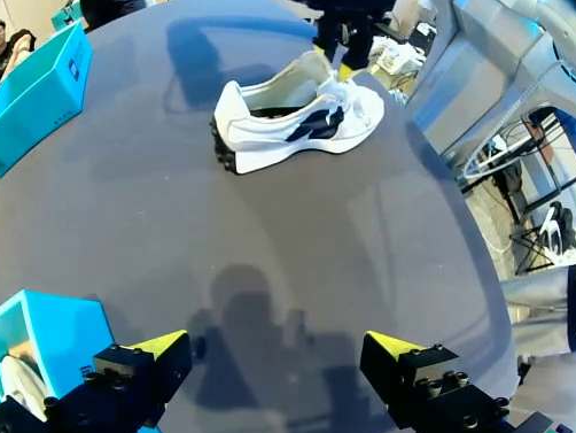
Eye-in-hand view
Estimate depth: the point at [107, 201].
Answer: 28.8 cm.
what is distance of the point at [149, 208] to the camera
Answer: 29.5 cm.
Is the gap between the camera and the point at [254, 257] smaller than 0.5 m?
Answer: Yes.
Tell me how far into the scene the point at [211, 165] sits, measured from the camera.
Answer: 33.2 cm.
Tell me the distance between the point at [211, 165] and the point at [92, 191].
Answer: 20.2 cm.
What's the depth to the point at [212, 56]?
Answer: 43.6 cm.
